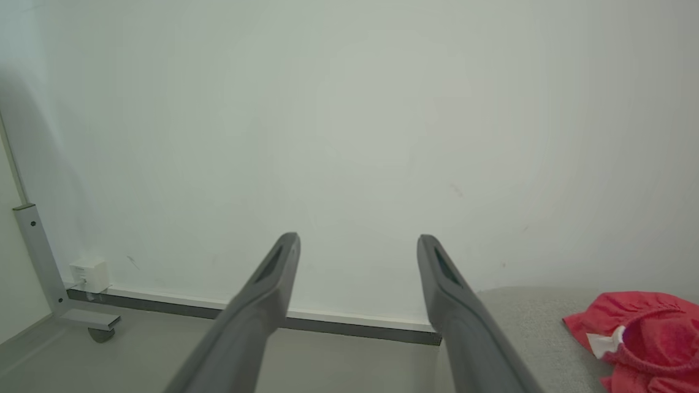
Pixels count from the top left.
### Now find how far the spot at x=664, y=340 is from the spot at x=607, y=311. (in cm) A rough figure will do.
Somewhere around 6cm.

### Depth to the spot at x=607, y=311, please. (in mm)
Depth: 282mm.

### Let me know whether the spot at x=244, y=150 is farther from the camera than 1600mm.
No

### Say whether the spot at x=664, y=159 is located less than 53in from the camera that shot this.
Yes

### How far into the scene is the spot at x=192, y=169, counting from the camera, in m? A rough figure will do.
Roughly 0.76m.

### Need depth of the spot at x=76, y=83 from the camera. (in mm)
The depth is 759mm.

